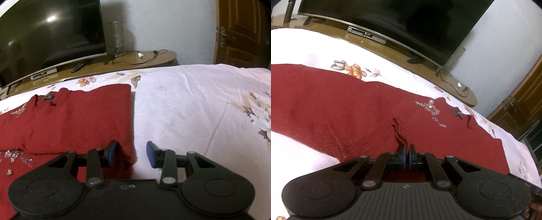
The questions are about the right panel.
Q: What is the distance between the camera and the red sweater near (342, 108)?
A. 18 inches
B. 10 inches
C. 6 inches
A: C. 6 inches
Q: Which is the far one, the spot at pixel (514, 130) or the small box near (366, 34)?
A. the small box near (366, 34)
B. the spot at pixel (514, 130)
A: B. the spot at pixel (514, 130)
Q: How far off is the spot at pixel (502, 95) from whoever took this picture?
A. 24 inches
B. 86 inches
C. 45 inches
D. 163 inches
A: C. 45 inches
Q: Compare the depth of the spot at pixel (491, 98) and the spot at pixel (458, 91). Which is farther?
A. the spot at pixel (458, 91)
B. the spot at pixel (491, 98)
A: B. the spot at pixel (491, 98)
